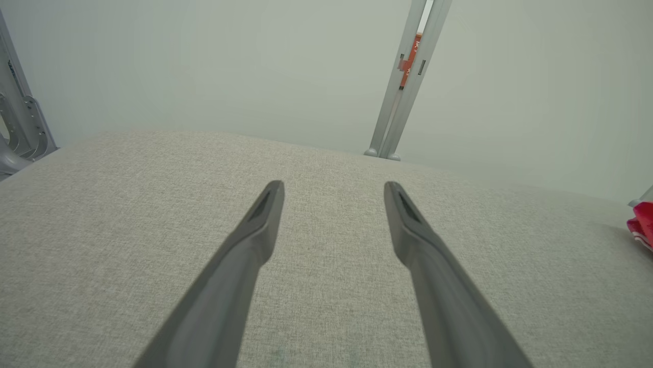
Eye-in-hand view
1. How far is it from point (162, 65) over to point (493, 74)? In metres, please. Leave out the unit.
0.836
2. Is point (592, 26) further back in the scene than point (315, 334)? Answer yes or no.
Yes
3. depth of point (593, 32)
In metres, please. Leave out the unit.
0.548
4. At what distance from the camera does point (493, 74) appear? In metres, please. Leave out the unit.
0.608
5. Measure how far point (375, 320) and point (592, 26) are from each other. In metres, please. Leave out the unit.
0.827
